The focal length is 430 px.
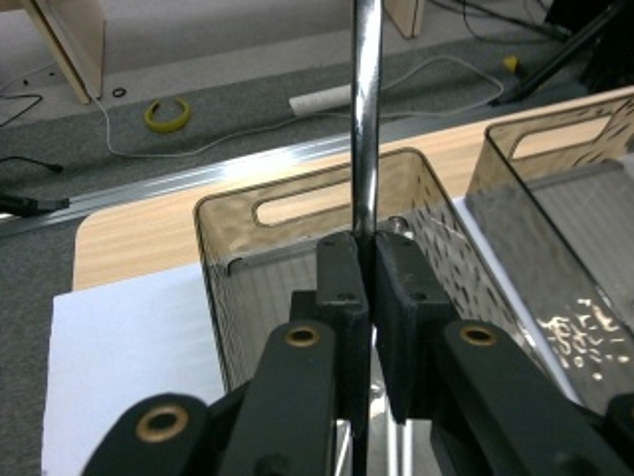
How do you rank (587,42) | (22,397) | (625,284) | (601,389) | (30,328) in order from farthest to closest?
(587,42) → (30,328) → (22,397) → (625,284) → (601,389)

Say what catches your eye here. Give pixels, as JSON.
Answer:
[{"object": "metal rod", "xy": [365, 119]}]

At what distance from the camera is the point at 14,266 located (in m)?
1.165

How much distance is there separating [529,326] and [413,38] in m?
1.604

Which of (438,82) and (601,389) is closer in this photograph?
(601,389)

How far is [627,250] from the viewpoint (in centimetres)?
32.0

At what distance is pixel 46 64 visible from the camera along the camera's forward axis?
1711mm

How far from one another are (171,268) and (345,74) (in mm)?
1399

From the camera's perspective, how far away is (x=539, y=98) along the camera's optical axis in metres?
1.418

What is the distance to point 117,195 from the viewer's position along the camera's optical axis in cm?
128.0

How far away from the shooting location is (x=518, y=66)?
4.957 feet

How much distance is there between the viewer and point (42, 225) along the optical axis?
1.233 m

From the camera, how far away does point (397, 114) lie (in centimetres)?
140.5

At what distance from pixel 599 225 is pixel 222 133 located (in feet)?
4.124

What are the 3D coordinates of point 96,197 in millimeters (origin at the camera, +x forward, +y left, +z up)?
(1285, 653, 120)

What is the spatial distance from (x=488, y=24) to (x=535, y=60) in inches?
10.79

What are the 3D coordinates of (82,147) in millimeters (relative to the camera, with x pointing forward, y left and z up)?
(1424, 769, 296)

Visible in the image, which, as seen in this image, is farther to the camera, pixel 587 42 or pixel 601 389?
pixel 587 42
